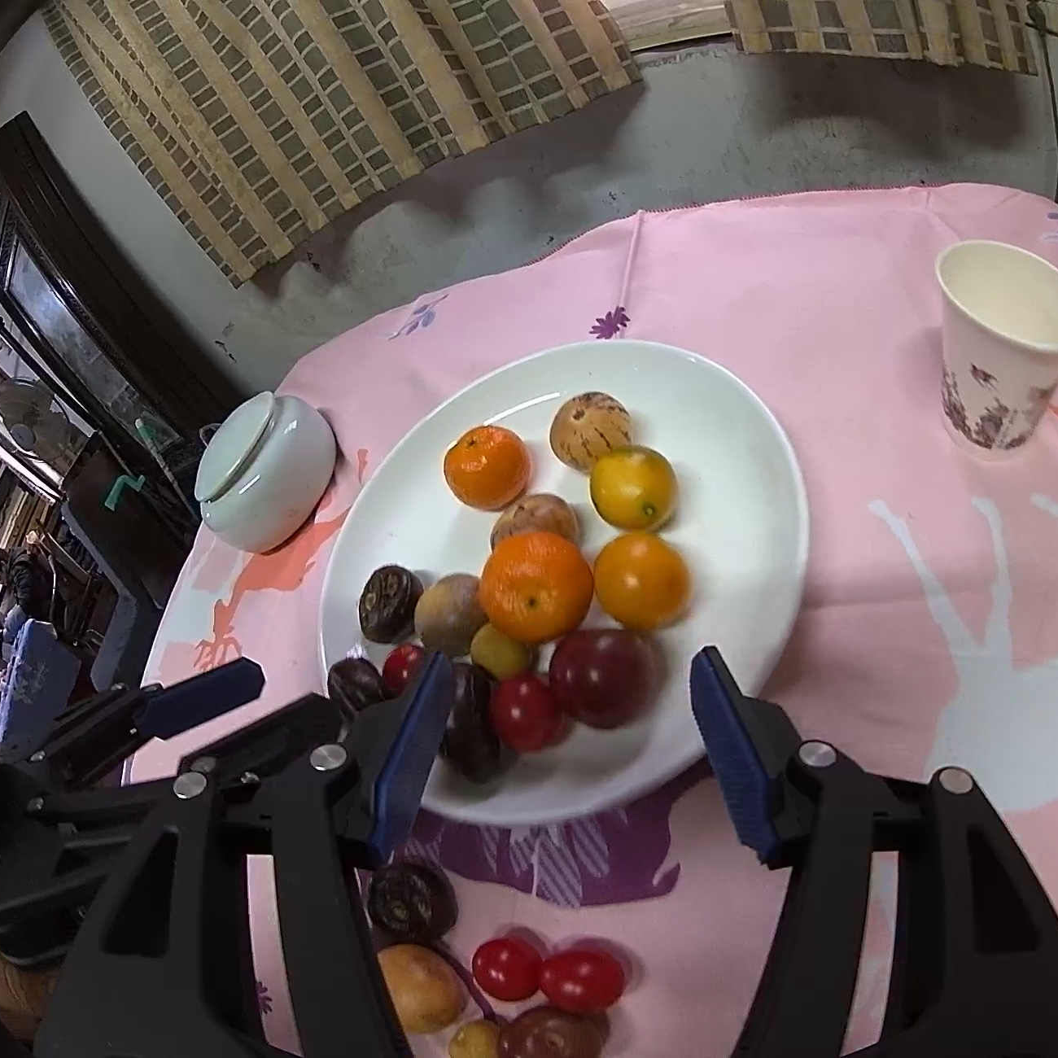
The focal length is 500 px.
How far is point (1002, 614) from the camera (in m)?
0.14
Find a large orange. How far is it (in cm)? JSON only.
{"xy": [537, 582], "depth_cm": 18.8}
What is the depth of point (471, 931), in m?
0.17
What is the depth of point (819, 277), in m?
0.26
